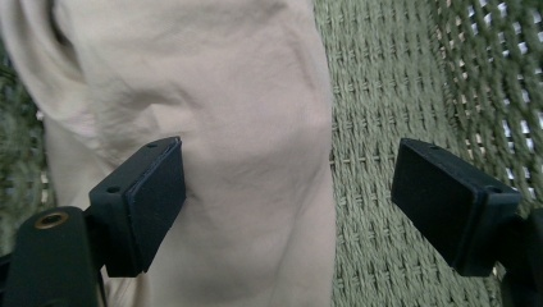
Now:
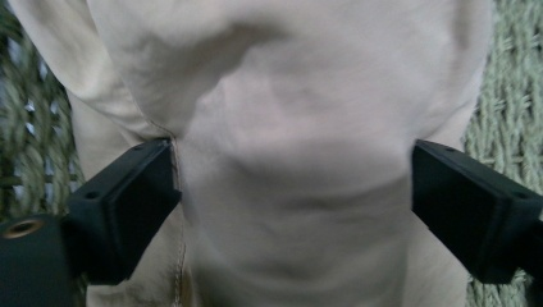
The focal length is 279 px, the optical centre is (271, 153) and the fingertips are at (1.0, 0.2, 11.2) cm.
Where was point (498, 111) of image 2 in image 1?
[350, 129]
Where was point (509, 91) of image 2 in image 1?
[353, 116]
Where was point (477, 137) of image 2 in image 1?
[338, 146]
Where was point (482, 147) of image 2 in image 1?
[342, 152]
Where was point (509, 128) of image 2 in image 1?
[356, 139]
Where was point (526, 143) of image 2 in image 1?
[366, 148]
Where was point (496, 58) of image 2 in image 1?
[344, 96]
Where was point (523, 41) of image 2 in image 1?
[358, 86]
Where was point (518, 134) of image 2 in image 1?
[361, 143]
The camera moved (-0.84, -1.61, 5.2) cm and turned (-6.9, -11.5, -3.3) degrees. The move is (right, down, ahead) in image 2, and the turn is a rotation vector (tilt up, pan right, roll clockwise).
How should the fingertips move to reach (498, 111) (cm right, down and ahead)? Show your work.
Same point in image 1: (350, 129)
Lens distortion: small
With the camera's turn undone = (350, 129) rotated by (6.9, 11.5, 3.3) degrees = (420, 98)
Shift in x = 420 − 498 = -78 px
Pixels from centre = 420 − 271 = 149 px
Depth = (focal length × move right − pixels from centre × move ahead) / shift = (279 × (-0.84) − 149 × 5.2) / (-78) = (-234.36 − 774.8) / (-78) = -1009.16 / (-78) = 12.9 cm
Right of the camera = (x − centre x) × depth / focal length = (498 − 271) × 12.9 / 279 = 10.5 cm
Down from the camera = (y − centre y) × depth / focal length = (111 − 153) × 12.9 / 279 = -1.9 cm
Offset = (right, down, depth) − fingertips = (10.5, -1.9, 12.9) − (1.0, 0.2, 11.2) = (9.5, -2.1, 1.7) cm
Between the fingers? no
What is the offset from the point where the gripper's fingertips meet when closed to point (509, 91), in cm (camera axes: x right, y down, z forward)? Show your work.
Same point in image 1: (353, 116)
Lens distortion: small
With the camera's turn undone = (353, 116) rotated by (6.9, 11.5, 3.3) degrees = (425, 83)
Shift in x = 425 − 509 = -84 px
Pixels from centre = 425 − 271 = 154 px
Depth = (focal length × move right − pixels from centre × move ahead) / shift = (279 × (-0.84) − 154 × 5.2) / (-84) = (-234.36 − 800.8) / (-84) = -1035.16 / (-84) = 12.3 cm
Right of the camera = (x − centre x) × depth / focal length = (509 − 271) × 12.3 / 279 = 10.5 cm
Down from the camera = (y − centre y) × depth / focal length = (91 − 153) × 12.3 / 279 = -2.7 cm
Offset = (right, down, depth) − fingertips = (10.5, -2.7, 12.3) − (1.0, 0.2, 11.2) = (9.5, -2.9, 1.1) cm
Between the fingers? no
